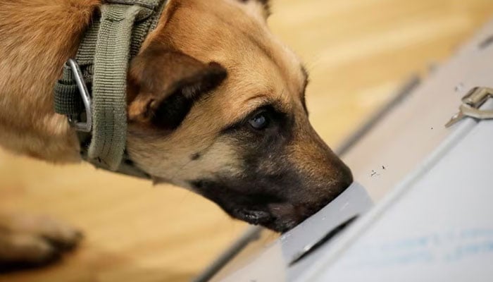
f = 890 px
How far back from the lens is the metal buckle located at <84, 97> in millimeters? Leave out the unit.
Answer: 635
Depth-wise, pixel <54, 201> or pixel <6, 11>: which comes first?
Answer: pixel <6, 11>
distance from pixel <6, 11> to the metal buckle located at <84, 97> in millimeters? Leave out the unit.
Answer: 105
What's the length of the vector from pixel <219, 138> to pixel <105, 74> in millimeters? Leave out the unit.
Answer: 100
does pixel <219, 138> sit further than 270 millimeters away from the lens
(yes/no)
Answer: Yes
